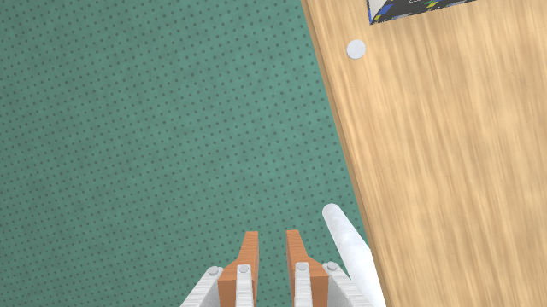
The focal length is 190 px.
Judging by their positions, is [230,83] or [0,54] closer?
[230,83]

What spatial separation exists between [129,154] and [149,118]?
213mm

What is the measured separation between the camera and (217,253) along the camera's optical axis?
3.275 feet

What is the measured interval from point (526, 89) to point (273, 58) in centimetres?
83.1

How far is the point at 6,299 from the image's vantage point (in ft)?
3.67

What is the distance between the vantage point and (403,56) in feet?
0.65

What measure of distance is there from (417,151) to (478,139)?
0.06 m

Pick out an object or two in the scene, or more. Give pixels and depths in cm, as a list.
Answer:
- coin (355, 49): 19.8 cm

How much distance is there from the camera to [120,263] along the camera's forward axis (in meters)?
1.04

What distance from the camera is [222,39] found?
35.44 inches

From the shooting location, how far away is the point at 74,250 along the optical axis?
105.6cm

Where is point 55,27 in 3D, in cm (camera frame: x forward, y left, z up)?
(95.2, 106.8, 61.7)

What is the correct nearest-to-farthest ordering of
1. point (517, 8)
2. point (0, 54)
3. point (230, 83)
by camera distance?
point (517, 8) → point (230, 83) → point (0, 54)

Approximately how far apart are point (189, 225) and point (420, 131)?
1.06 meters

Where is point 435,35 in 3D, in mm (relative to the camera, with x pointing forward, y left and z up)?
(193, -161, 117)

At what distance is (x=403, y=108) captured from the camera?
0.20 meters

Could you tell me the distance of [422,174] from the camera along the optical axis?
206mm
